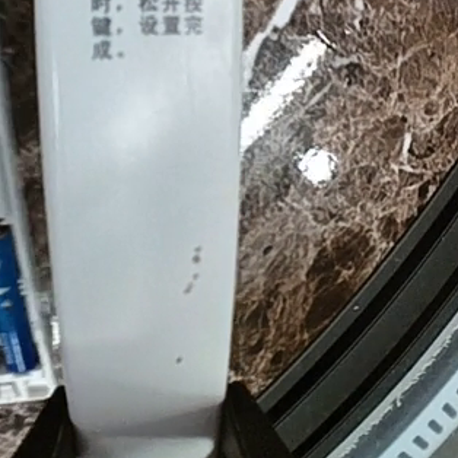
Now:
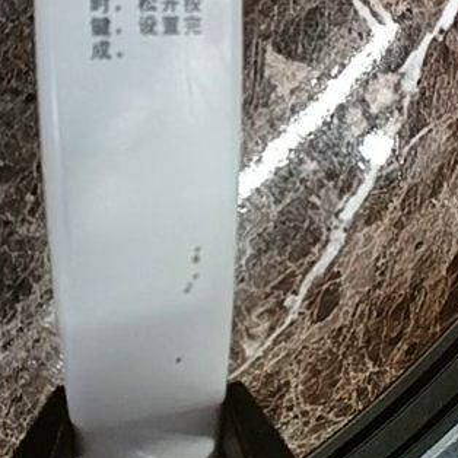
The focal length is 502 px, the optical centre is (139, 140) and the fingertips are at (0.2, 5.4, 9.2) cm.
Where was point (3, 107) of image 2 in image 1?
out of view
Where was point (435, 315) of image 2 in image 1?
[300, 322]
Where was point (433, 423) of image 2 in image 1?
[320, 436]
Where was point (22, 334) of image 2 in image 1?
out of view
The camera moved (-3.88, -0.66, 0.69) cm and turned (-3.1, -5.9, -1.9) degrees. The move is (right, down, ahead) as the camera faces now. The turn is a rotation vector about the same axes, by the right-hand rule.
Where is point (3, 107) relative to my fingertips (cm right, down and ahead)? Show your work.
Same point in image 1: out of view, so can't triangulate
Depth by eye ~ 13.8 cm
Right of the camera = (x - centre x) * depth / focal length = (3 - 139) * 13.8 / 502 = -3.7 cm
Down from the camera = (y - centre y) * depth / focal length = (107 - 140) * 13.8 / 502 = -0.9 cm
From the fingertips = (right, down, depth) - fingertips = (-3.7, -0.9, 13.8) - (0.2, 5.4, 9.2) = (-3.9, -6.3, 4.6) cm
Between the fingers? no
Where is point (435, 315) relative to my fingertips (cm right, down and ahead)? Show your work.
Same point in image 1: (300, 322)
Lens distortion: too large to triangulate
Depth by eye ~ 16.2 cm
Right of the camera ~ 11.4 cm
Down from the camera ~ 6.7 cm
From the fingertips = (right, down, depth) - fingertips = (11.4, 6.7, 16.2) - (0.2, 5.4, 9.2) = (11.2, 1.3, 7.0) cm
Between the fingers? no
